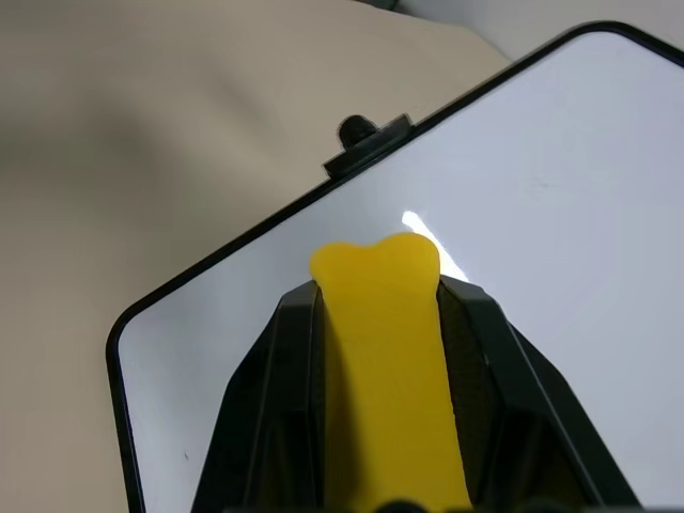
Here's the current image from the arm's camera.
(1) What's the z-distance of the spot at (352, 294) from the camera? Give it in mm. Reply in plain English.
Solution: From the lens, the spot at (352, 294) is about 94 mm away.
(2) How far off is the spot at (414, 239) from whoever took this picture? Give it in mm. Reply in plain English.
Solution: Relative to the camera, the spot at (414, 239) sits at a depth of 98 mm.
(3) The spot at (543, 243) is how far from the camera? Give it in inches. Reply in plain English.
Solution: Looking through the camera, the spot at (543, 243) is about 4.5 in away.
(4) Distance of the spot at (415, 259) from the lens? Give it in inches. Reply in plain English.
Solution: The spot at (415, 259) is at a depth of 3.8 in.
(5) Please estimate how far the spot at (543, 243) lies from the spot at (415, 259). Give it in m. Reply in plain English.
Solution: The spot at (543, 243) and the spot at (415, 259) are 0.043 m apart.
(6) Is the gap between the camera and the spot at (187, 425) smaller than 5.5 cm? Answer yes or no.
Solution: No
